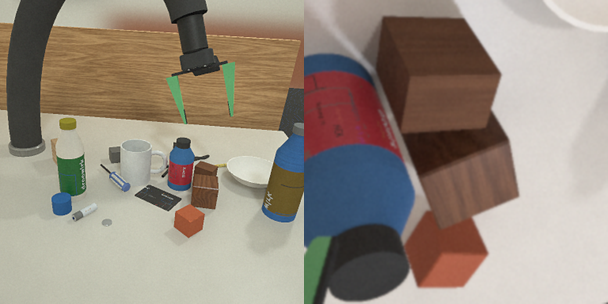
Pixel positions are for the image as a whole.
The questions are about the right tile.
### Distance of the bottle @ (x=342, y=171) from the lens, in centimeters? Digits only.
20.0

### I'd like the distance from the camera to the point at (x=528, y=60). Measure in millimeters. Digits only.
298

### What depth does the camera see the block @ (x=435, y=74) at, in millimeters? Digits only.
221

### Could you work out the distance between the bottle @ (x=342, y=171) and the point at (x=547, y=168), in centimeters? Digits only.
20.4

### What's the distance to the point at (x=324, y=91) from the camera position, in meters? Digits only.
0.232

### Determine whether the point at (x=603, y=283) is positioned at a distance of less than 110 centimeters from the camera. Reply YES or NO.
YES.

